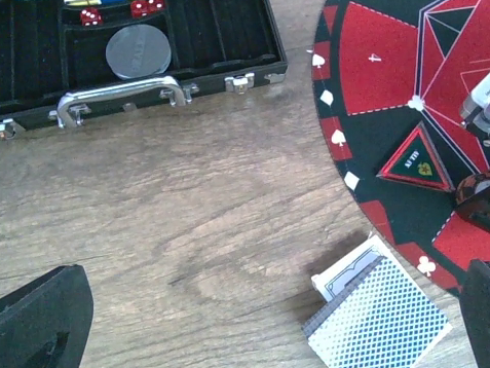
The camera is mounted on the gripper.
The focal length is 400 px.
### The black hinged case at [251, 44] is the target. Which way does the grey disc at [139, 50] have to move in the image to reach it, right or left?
right

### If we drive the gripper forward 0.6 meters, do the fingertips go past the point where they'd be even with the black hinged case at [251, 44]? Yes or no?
Yes.

